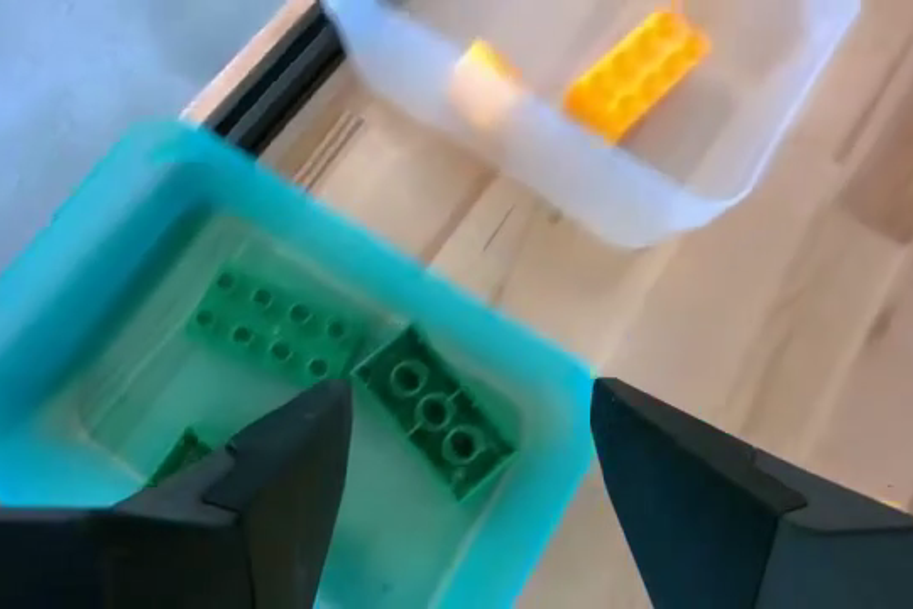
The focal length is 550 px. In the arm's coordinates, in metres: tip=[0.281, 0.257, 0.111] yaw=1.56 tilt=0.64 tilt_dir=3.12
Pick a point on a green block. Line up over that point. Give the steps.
Green block: at (437, 411)
Going straight down, the gripper lands at: (456, 436)
Error right in the image: about -0.008 m
Error up in the image: about 0.009 m
Image right, in the arm's axes = (cos(yaw), sin(yaw)) = (cos(1.56), sin(1.56)) = (0.011, 1.000)
Image up, in the arm's axes = (-sin(yaw), cos(yaw)) = (-1.000, 0.011)
Move = error right * image right + error up * image up = -0.008 * (0.011, 1.000) + 0.009 * (-1.000, 0.011) = (-0.009, -0.008) m
Goal = tip + move = (0.281, 0.257) + (-0.009, -0.008) = (0.272, 0.249) m
Distance to move = sqrt((-0.009)^2 + (-0.008)^2) = 0.012 m
Lined up to begin with (within 0.02 m)? 0.012 < 0.02, so yes
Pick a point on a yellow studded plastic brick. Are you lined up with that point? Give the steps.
Yellow studded plastic brick: at (633, 76)
Going straight down, the gripper lands at: (456, 436)
Error right in the image: about 0.081 m
Error up in the image: about 0.158 m
Image right, in the arm's axes = (cos(yaw), sin(yaw)) = (cos(1.56), sin(1.56)) = (0.011, 1.000)
Image up, in the arm's axes = (-sin(yaw), cos(yaw)) = (-1.000, 0.011)
Move = error right * image right + error up * image up = 0.081 * (0.011, 1.000) + 0.158 * (-1.000, 0.011) = (-0.157, 0.083) m
Goal = tip + move = (0.281, 0.257) + (-0.157, 0.083) = (0.124, 0.340) m
Distance to move = sqrt((-0.157)^2 + 0.083^2) = 0.178 m
Lined up (within 0.02 m)? 0.178 >= 0.02, so no
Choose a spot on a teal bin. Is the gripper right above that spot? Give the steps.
Teal bin: at (200, 295)
Going straight down, the gripper lands at: (456, 436)
Error right in the image: about -0.111 m
Error up in the image: about 0.060 m
Image right, in the arm's axes = (cos(yaw), sin(yaw)) = (cos(1.56), sin(1.56)) = (0.011, 1.000)
Image up, in the arm's axes = (-sin(yaw), cos(yaw)) = (-1.000, 0.011)
Move = error right * image right + error up * image up = -0.111 * (0.011, 1.000) + 0.060 * (-1.000, 0.011) = (-0.061, -0.110) m
Goal = tip + move = (0.281, 0.257) + (-0.061, -0.110) = (0.220, 0.147) m
Distance to move = sqrt((-0.061)^2 + (-0.110)^2) = 0.126 m
Lined up (within 0.02 m)? 0.126 >= 0.02, so no
